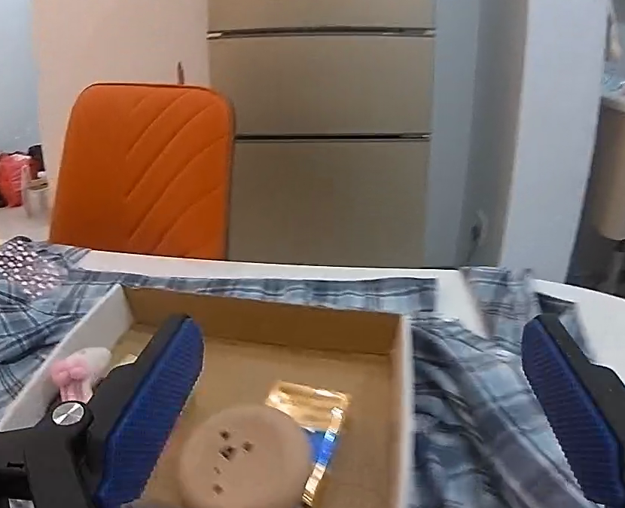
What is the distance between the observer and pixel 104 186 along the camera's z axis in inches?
23.96

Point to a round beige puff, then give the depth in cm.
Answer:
(243, 460), 24.0 cm

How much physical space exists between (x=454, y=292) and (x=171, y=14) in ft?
4.647

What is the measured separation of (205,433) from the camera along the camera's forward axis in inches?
10.20

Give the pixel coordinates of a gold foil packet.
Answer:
(315,404)

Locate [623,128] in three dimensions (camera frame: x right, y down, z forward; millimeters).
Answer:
(888, -337, 1070)

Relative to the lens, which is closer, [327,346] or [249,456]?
[249,456]

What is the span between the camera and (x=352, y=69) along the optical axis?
968 mm

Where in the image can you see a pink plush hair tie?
(81,374)

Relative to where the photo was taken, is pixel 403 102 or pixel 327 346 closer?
pixel 327 346

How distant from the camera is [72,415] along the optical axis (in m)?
0.077

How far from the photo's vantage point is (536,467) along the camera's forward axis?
214mm

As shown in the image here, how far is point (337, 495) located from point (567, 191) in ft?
3.833

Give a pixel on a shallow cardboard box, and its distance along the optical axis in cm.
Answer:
(401, 408), 26.6 cm

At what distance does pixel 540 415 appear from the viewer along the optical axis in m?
0.255

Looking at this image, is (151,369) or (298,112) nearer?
(151,369)

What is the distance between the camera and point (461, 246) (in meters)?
1.664

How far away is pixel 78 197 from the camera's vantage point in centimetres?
63.8

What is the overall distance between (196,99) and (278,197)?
2.021 ft

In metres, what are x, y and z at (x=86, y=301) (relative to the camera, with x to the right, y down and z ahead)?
(-0.223, 0.052, 0.418)

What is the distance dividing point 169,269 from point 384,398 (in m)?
0.281
